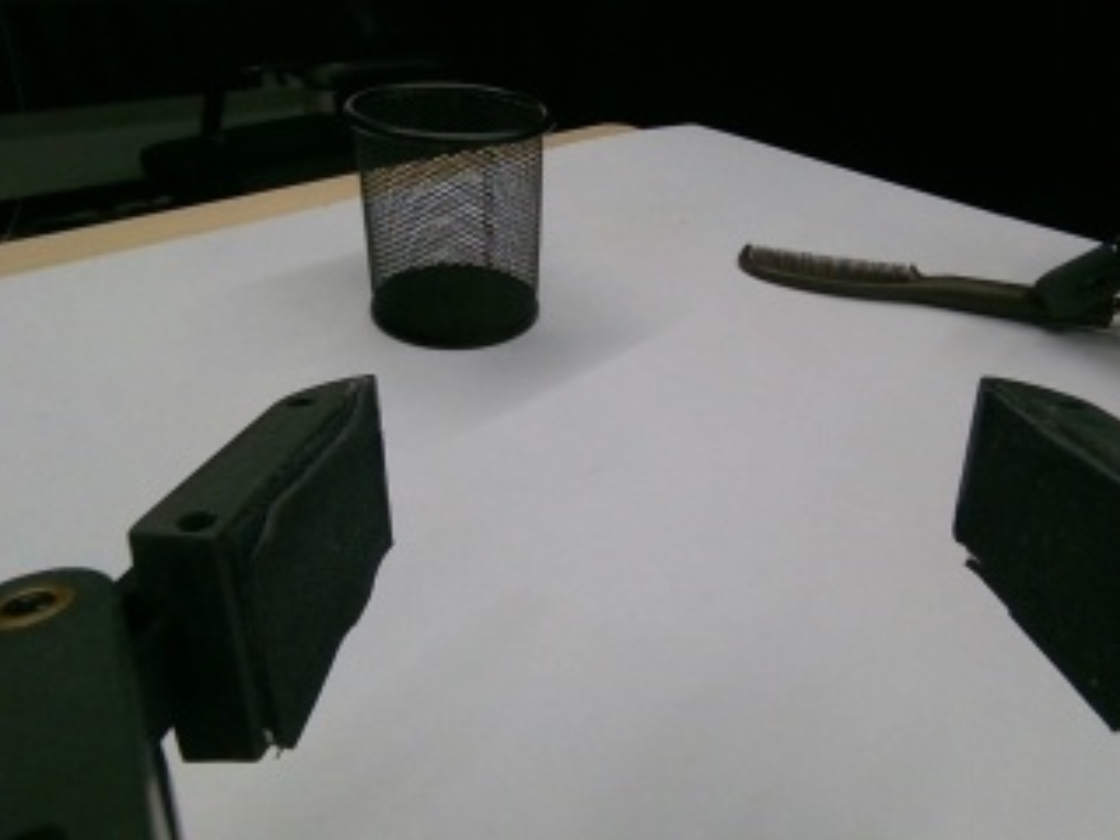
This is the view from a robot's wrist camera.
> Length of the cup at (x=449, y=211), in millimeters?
129
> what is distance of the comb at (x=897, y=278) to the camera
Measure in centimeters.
44.1
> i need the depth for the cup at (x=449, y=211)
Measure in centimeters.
31.9
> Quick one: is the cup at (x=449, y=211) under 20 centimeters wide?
Yep
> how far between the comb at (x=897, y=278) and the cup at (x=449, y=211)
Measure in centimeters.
26.2
